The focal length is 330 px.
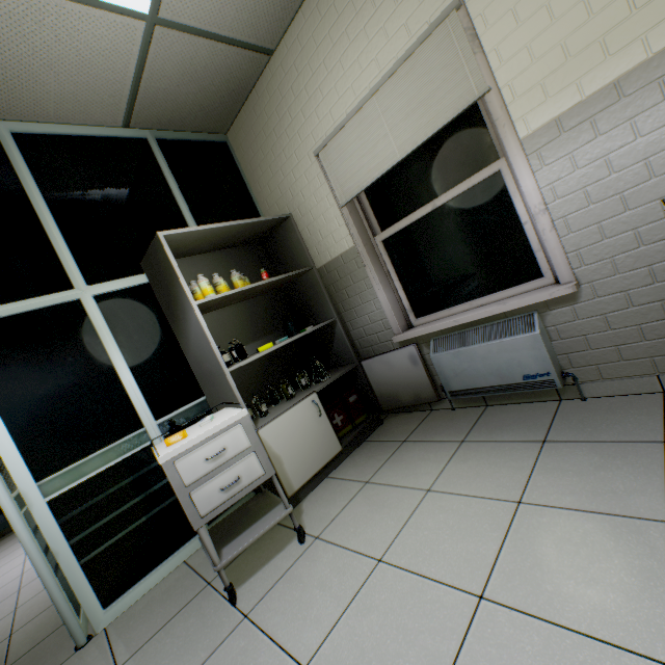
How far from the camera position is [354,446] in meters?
2.87

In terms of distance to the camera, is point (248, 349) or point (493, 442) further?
point (248, 349)

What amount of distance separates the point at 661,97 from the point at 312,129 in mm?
2177

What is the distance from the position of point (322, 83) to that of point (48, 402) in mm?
2966

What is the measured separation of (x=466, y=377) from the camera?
8.14 ft

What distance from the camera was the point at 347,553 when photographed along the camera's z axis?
5.64 feet

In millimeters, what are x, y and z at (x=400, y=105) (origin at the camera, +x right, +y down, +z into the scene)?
(447, -1492, 2186)

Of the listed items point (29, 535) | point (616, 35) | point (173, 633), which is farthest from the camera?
point (29, 535)

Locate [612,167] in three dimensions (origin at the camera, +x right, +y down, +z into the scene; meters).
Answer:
(1.41, -0.83, 1.67)

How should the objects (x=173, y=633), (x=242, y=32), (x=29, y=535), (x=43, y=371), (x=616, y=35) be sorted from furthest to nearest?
(x=242, y=32), (x=43, y=371), (x=29, y=535), (x=173, y=633), (x=616, y=35)

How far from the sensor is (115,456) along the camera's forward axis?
2.26 meters

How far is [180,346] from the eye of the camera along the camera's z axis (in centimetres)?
271

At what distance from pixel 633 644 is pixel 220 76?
388 centimetres

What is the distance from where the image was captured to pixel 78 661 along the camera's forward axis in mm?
1829

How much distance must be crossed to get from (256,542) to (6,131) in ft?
10.7

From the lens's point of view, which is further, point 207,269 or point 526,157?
point 207,269

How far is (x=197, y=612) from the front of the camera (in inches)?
70.2

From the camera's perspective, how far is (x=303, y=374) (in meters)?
3.09

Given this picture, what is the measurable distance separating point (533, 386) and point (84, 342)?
3.06 metres

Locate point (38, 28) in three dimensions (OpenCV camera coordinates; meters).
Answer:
(-1.65, -1.71, 1.87)

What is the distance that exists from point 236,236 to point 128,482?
6.71ft

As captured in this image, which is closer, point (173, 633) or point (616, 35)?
point (616, 35)

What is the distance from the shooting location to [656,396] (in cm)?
183
